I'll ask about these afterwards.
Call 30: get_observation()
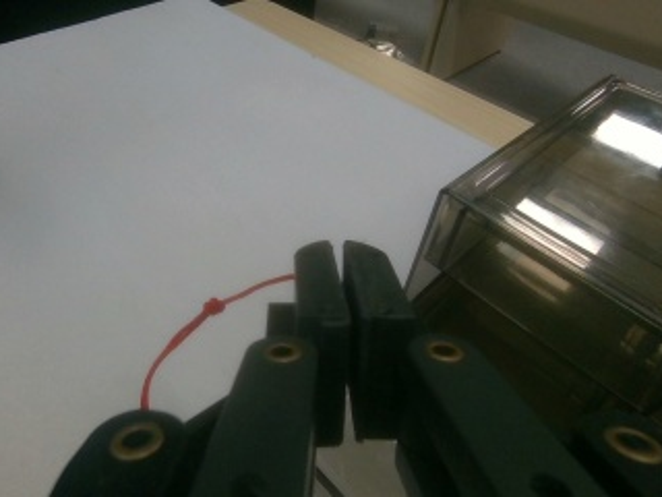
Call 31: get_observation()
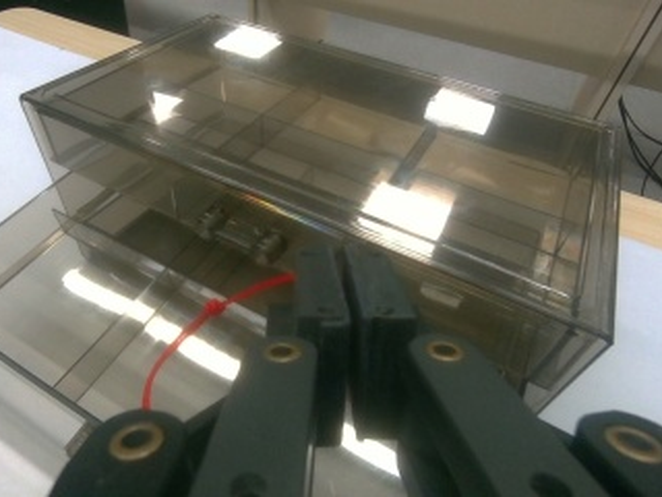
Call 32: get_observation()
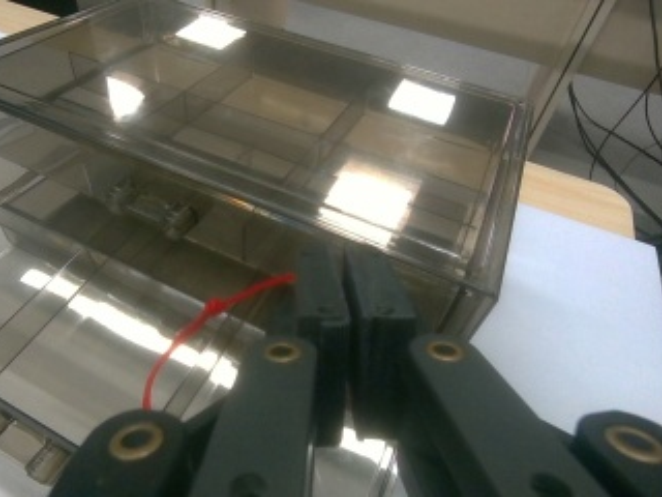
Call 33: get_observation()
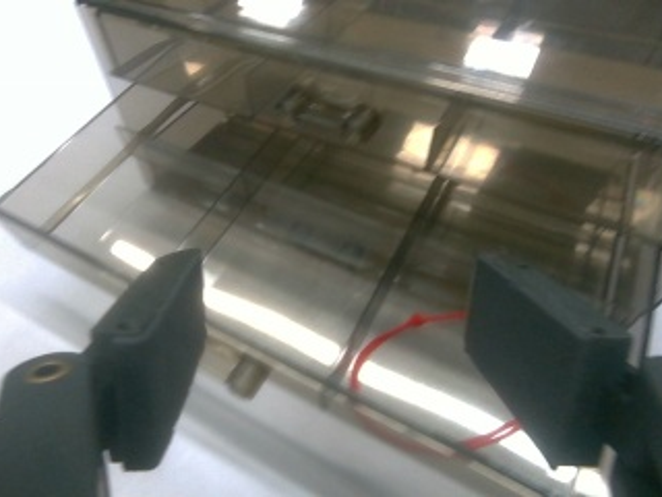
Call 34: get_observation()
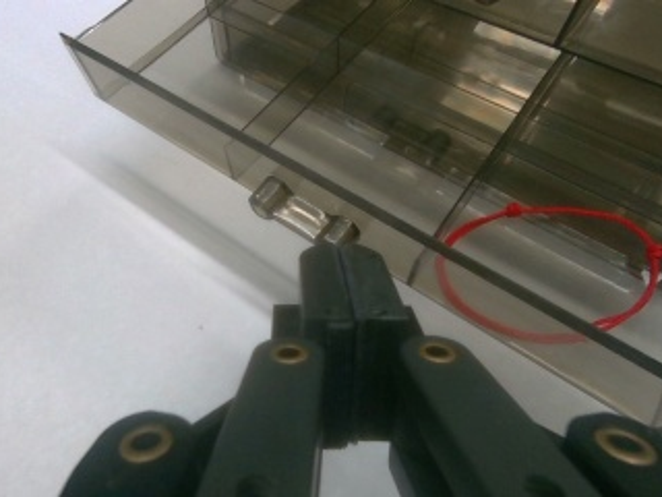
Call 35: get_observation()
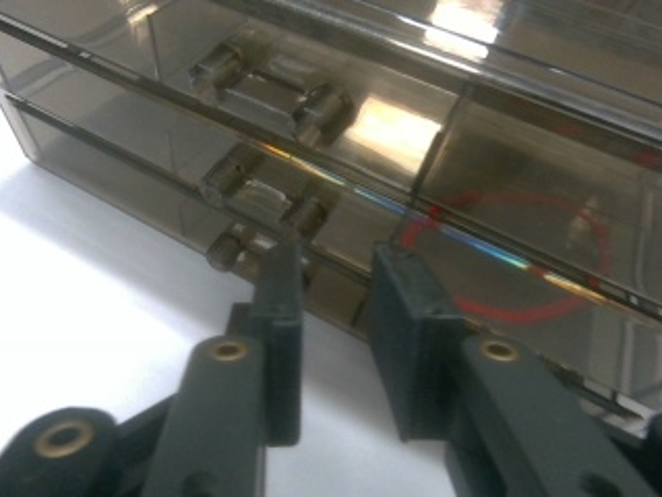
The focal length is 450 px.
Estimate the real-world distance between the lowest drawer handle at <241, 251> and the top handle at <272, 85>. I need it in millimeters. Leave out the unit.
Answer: 70
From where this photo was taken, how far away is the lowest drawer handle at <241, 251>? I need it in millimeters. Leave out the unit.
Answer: 153
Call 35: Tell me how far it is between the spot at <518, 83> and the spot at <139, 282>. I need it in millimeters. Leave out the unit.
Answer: 138
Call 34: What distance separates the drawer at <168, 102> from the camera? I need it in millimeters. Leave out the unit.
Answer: 142
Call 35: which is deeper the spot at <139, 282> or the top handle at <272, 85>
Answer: spot at <139, 282>
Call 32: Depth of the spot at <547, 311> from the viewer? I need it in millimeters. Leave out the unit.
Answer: 275
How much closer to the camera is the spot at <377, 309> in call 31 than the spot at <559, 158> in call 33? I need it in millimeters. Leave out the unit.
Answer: 57
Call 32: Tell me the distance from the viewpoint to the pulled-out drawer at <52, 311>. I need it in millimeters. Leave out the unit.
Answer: 220
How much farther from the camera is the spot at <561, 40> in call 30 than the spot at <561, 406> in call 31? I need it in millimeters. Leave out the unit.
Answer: 1620
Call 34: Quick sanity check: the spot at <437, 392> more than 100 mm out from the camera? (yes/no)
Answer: no
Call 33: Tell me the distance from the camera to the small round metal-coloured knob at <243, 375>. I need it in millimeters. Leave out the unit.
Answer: 135
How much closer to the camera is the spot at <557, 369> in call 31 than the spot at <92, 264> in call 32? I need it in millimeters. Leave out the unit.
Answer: 77
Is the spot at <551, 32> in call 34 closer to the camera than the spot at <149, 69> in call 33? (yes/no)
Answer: yes
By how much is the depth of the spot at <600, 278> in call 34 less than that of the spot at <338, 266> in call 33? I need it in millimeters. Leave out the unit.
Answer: 36
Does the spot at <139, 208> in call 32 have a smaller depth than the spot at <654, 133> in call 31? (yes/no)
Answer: yes
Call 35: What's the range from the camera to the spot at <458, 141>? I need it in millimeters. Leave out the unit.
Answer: 93
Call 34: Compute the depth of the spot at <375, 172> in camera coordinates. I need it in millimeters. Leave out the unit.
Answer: 207
